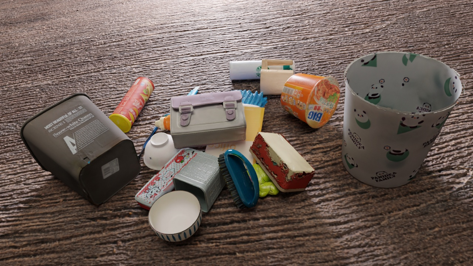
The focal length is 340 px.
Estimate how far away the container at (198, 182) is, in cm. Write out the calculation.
Endpoints: (217, 157), (188, 192)
Actual span ≈ 10.9 cm
Apparent span = √((217 − 188)² + (192 − 157)²) = 45 px
Depth = focal length × actual span ÷ apparent span = 340 × 10.9 ÷ 45 = 82.4 cm
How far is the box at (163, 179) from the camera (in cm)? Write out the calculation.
Endpoints: (140, 205), (196, 149)
Actual span ≈ 19.9 cm
Apparent span = √((196 − 140)² + (205 − 149)²) = 79 px
Depth = focal length × actual span ÷ apparent span = 340 × 19.9 ÷ 79 = 85.6 cm
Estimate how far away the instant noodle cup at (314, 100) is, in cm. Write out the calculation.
Endpoints: (280, 100), (338, 100)
Actual span ≈ 16.8 cm
Apparent span = 338 − 280 = 58 px
Depth = focal length × actual span ÷ apparent span = 340 × 16.8 ÷ 58 = 98.5 cm
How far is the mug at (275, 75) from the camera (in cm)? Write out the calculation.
Endpoints: (277, 59), (277, 94)
Actual span ≈ 11.5 cm
Apparent span = 94 − 59 = 35 px
Depth = focal length × actual span ÷ apparent span = 340 × 11.5 ÷ 35 = 111.7 cm
